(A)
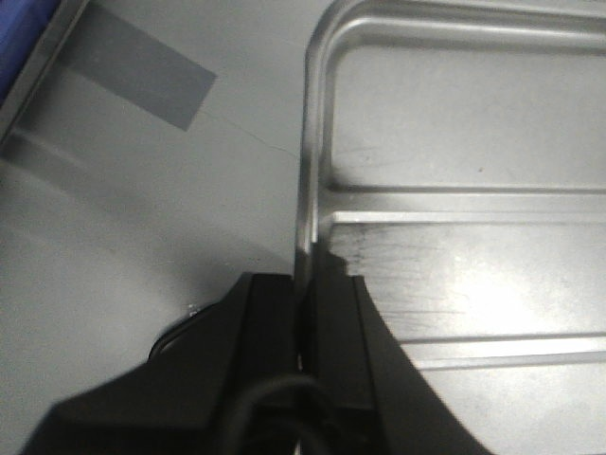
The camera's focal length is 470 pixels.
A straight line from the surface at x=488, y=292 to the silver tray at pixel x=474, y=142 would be 2.0 inches long.
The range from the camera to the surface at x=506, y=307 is 6.4 inches.
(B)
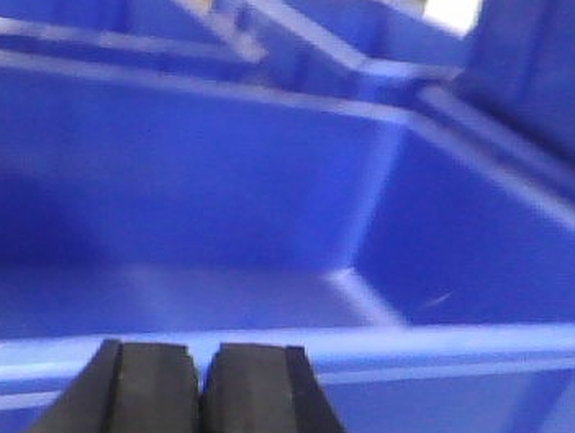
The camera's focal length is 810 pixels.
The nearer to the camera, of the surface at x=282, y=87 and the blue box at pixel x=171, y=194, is the blue box at pixel x=171, y=194.
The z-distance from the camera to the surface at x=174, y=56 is 29.1 inches.
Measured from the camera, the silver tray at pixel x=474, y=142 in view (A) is 6.1 inches away.
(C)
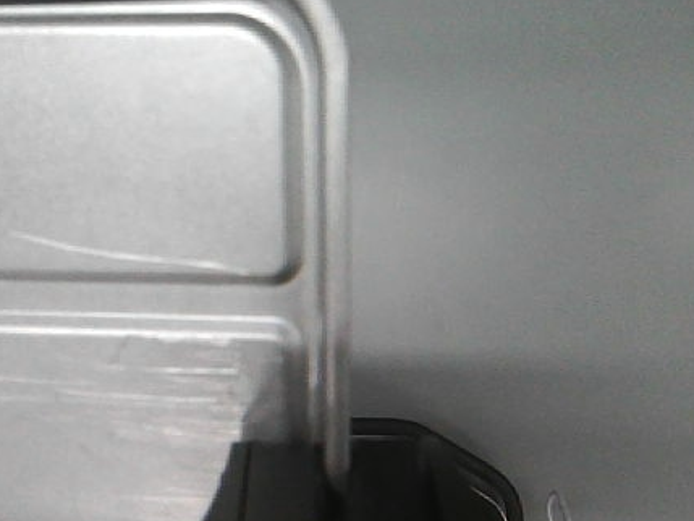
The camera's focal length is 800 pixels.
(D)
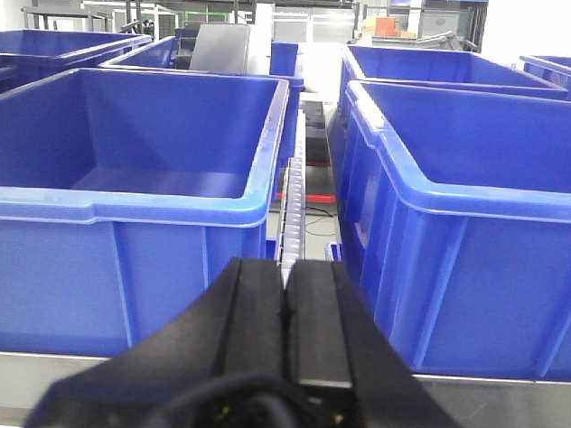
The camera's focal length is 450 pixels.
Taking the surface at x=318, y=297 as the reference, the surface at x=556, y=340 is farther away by 10.3 inches.
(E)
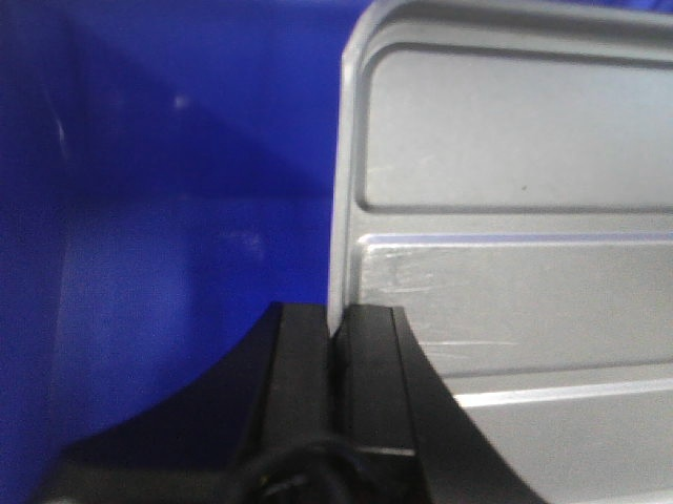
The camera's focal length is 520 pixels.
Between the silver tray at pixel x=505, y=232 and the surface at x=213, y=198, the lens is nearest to the silver tray at pixel x=505, y=232.
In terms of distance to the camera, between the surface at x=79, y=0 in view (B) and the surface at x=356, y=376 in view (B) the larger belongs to the surface at x=79, y=0 in view (B).
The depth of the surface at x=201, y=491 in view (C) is 5.6 inches.
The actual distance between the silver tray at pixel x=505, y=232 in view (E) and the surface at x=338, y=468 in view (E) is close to 3.9 inches.
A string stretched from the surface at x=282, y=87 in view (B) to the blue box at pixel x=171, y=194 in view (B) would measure 12.2 inches.
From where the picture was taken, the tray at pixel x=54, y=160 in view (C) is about 5.6 inches away.
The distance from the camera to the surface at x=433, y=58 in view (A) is 5.9 inches.
